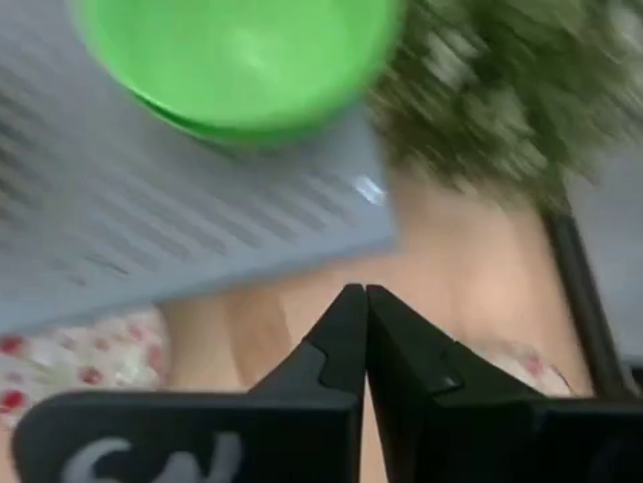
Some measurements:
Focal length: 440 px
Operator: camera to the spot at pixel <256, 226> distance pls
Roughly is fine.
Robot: 9 inches
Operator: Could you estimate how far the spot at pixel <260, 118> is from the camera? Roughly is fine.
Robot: 7 inches
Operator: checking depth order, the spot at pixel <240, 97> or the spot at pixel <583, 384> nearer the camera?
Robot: the spot at pixel <240, 97>
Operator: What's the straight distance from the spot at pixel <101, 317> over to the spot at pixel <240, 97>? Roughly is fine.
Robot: 5 inches
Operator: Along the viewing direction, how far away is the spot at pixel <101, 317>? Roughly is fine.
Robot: 8 inches
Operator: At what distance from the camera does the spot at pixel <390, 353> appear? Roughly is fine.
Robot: 3 inches
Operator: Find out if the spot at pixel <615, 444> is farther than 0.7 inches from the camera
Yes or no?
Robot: yes
